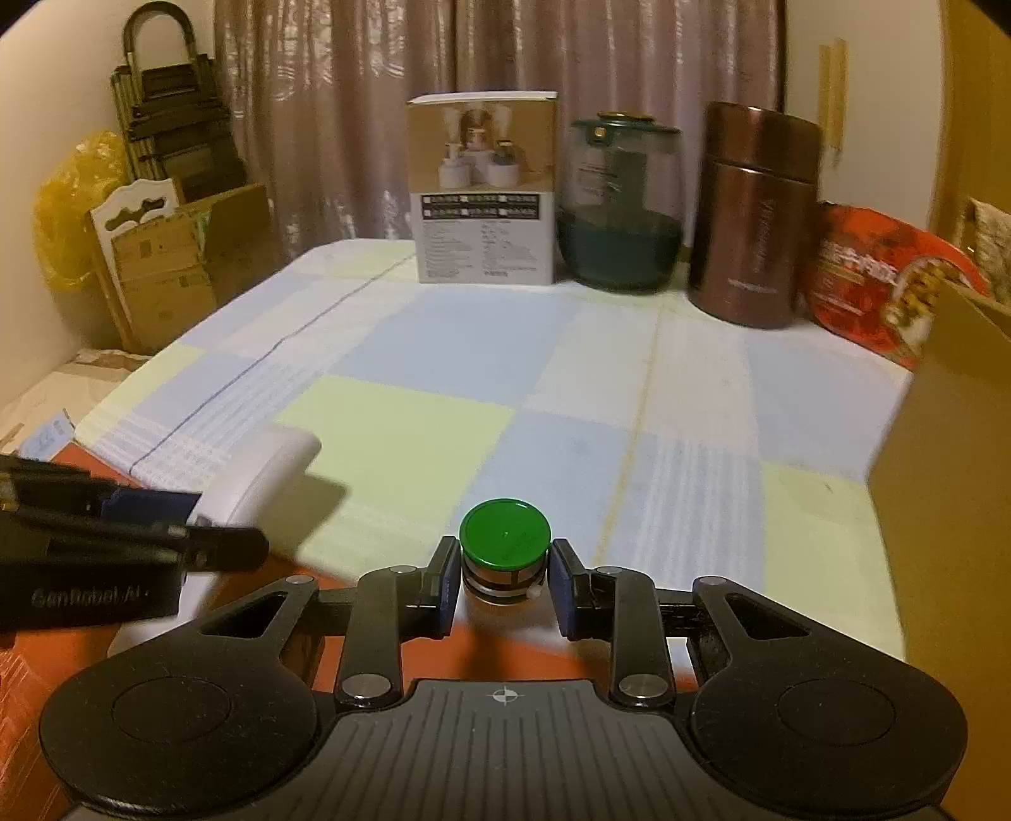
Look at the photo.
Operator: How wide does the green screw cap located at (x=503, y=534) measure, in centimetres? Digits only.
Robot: 2.6
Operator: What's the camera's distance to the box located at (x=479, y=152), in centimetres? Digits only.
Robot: 35.6
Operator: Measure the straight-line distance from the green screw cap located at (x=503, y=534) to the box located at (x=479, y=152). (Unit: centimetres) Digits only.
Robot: 35.2
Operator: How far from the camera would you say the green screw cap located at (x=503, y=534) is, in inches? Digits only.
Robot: 5.4
